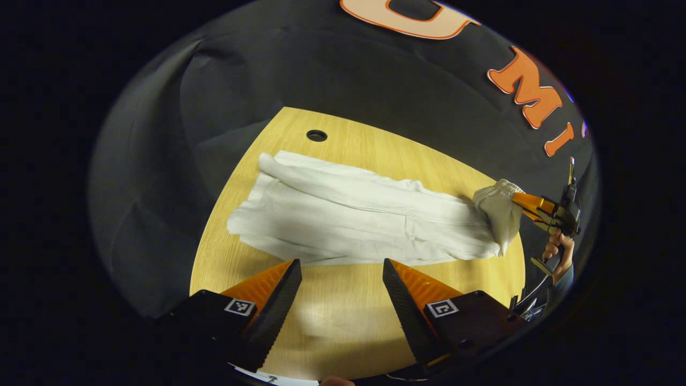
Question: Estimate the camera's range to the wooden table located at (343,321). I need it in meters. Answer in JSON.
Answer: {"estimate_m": 0.184}

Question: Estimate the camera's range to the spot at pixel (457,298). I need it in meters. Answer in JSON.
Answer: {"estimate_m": 0.064}

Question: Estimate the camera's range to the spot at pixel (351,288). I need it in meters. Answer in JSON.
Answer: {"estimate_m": 0.222}

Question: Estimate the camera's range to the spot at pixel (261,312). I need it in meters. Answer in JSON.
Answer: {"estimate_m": 0.063}

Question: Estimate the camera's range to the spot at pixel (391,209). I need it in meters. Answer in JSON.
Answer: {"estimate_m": 0.333}

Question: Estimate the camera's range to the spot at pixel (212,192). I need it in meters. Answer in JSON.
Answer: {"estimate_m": 0.464}

